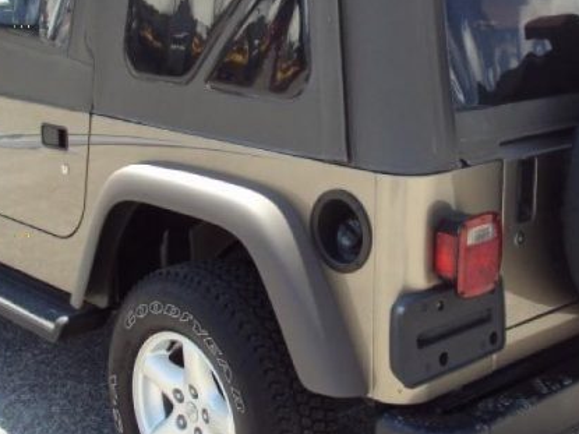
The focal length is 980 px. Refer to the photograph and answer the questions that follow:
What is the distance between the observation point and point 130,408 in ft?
9.98

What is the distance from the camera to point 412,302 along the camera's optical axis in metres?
2.34

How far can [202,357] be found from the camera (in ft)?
9.13

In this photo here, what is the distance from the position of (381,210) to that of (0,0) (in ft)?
6.47

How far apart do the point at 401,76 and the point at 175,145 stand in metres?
0.81

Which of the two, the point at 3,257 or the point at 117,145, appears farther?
the point at 3,257

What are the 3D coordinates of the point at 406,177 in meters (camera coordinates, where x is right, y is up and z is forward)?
(0.28, 0.09, 2.32)

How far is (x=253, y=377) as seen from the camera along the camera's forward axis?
2.59m

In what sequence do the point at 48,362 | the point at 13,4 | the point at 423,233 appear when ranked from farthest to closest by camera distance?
1. the point at 48,362
2. the point at 13,4
3. the point at 423,233

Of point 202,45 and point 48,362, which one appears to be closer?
point 202,45

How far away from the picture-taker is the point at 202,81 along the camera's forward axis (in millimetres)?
2791

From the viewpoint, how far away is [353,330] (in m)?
2.45

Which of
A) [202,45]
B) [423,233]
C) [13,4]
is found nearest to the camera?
[423,233]

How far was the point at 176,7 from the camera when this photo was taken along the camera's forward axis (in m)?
2.87

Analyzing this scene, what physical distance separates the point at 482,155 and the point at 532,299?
46 cm

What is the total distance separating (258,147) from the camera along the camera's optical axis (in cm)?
263

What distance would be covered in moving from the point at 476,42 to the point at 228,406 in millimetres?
1189

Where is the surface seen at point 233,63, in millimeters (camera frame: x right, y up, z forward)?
(-155, 425, 2700)

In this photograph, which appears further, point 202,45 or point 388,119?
point 202,45

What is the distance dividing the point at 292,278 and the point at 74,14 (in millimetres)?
1339

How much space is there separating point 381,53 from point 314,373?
0.80 metres

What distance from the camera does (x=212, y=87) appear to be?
2759mm

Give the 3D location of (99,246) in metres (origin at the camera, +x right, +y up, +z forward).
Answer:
(-0.60, -0.09, 3.14)
